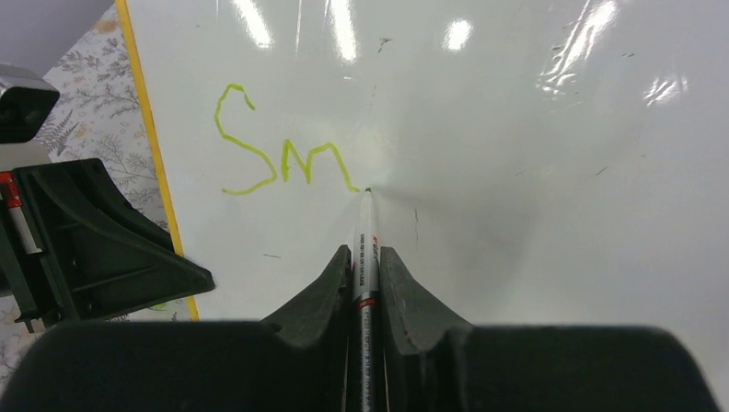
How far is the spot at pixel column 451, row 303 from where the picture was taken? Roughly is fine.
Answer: 21 cm
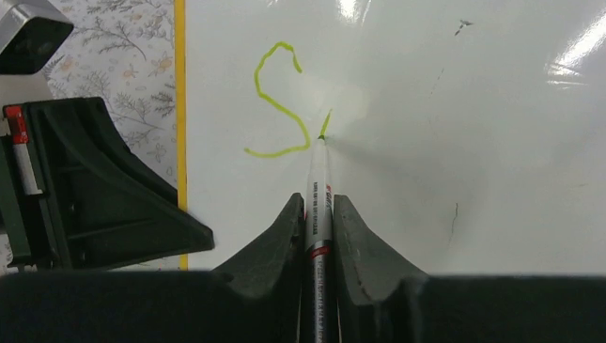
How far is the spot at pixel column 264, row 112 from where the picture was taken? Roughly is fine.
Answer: 20 cm
